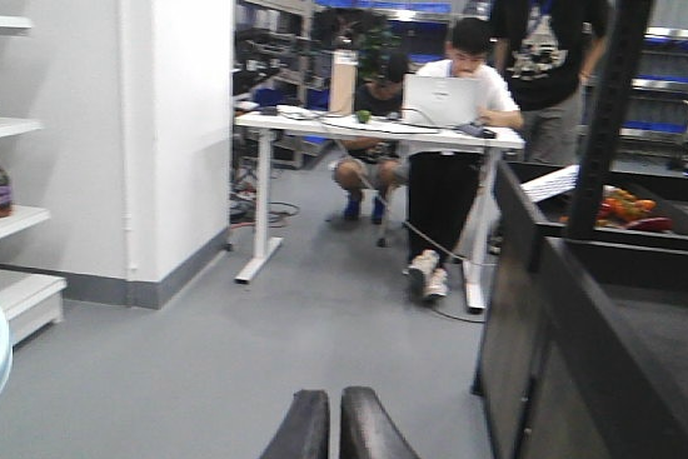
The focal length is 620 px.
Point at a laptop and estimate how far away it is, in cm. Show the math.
Location: (435, 100)
Edge pixels: (404, 99), (476, 104)
Size in the image = sqrt((476 - 404)^2 + (104 - 99)^2) = 72 px
Physical size: about 31.3 cm
Distance from the camera = focal length * physical size / size in the image = 620 * 31.3 / 72 = 269.5 cm
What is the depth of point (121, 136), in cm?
232.5
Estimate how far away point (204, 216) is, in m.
2.958
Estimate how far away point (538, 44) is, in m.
3.015
